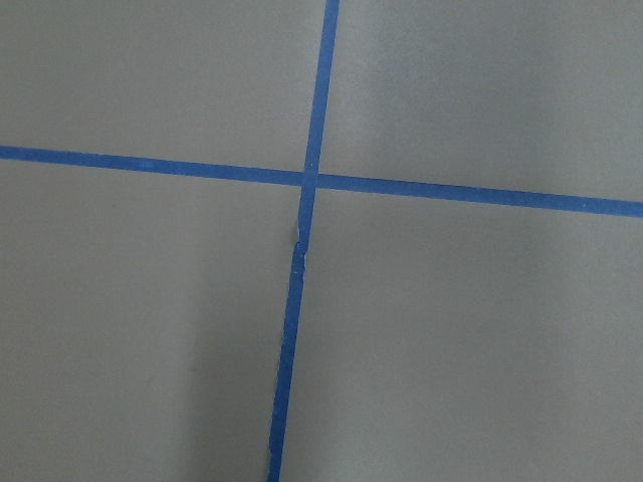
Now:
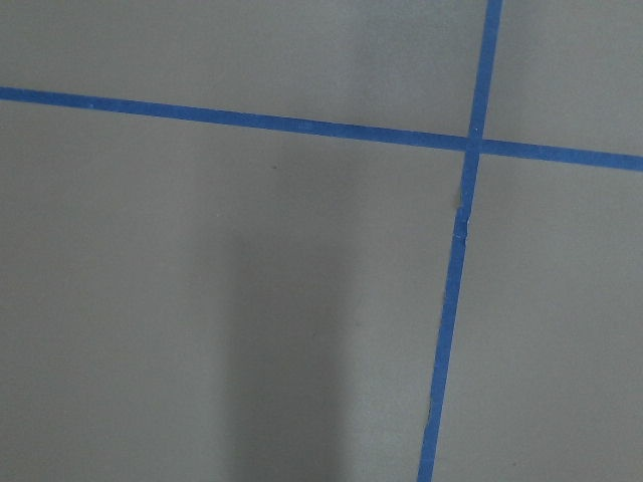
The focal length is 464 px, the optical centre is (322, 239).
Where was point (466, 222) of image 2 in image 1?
[304, 257]
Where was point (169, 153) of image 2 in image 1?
[11, 193]
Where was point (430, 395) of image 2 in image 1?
[268, 448]
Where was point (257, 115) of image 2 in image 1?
[99, 155]
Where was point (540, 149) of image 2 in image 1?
[374, 182]
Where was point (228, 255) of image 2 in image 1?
[62, 297]
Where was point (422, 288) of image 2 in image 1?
[260, 328]
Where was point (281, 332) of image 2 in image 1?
[113, 380]
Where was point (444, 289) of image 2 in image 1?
[282, 329]
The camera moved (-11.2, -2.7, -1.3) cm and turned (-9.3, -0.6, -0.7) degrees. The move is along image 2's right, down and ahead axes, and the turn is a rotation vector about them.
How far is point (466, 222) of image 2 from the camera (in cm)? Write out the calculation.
Same point in image 1: (304, 257)
Lens distortion: small
Corrected for the turn = (304, 257) rotated by (9.3, 0.6, 0.7) degrees = (309, 181)
Disparity in x = 309 - 466 = -157 px
Pixels from centre = 309 - 322 = -13 px
Depth = (focal length · move right - pixels from centre · move ahead) / disparity = (464 · (-11.2) - (-13) · (-1.3)) / (-157) = (-5196.8 - 16.9) / (-157) = -5213.7 / (-157) = 33.2 cm
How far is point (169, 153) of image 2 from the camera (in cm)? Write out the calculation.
Same point in image 1: (11, 193)
Lens distortion: small
Corrected for the turn = (11, 193) rotated by (9.3, 0.6, 0.7) degrees = (10, 112)
Disparity in x = 10 - 169 = -159 px
Pixels from centre = 10 - 322 = -312 px
Depth = (focal length · move right - pixels from centre · move ahead) / disparity = (464 · (-11.2) - (-312) · (-1.3)) / (-159) = (-5196.8 - 405.6) / (-159) = -5602.4 / (-159) = 35.2 cm
